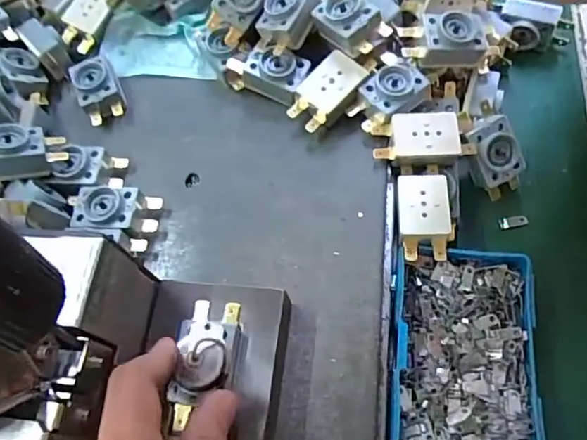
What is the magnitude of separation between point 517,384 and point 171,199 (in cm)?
22.1

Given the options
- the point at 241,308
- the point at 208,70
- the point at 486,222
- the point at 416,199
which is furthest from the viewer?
the point at 208,70

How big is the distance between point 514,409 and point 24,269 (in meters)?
0.241

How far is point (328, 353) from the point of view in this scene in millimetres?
264

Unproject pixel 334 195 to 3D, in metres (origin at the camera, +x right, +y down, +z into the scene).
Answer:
(0.024, -0.014, 0.302)

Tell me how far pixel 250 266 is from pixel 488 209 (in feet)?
0.501

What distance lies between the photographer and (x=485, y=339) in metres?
0.275

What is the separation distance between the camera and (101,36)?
14.57 inches

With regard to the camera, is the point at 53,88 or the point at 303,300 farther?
the point at 53,88

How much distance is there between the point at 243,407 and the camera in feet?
0.771

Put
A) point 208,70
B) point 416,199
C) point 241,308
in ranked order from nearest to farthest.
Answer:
point 241,308 < point 416,199 < point 208,70

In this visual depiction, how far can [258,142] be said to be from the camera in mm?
326

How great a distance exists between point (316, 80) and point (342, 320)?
143 millimetres

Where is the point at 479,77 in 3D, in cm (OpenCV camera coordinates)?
(12.0, -9.2, 33.0)

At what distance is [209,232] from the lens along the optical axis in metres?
0.303

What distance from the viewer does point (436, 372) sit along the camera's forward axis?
0.273 metres

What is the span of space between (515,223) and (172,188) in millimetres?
213

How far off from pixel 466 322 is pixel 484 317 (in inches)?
0.40

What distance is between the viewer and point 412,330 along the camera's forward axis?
283 mm

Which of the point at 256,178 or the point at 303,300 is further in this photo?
the point at 256,178

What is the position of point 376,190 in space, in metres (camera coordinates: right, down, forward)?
(0.049, -0.017, 0.300)

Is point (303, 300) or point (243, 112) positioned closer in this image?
point (303, 300)

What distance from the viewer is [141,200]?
12.05 inches
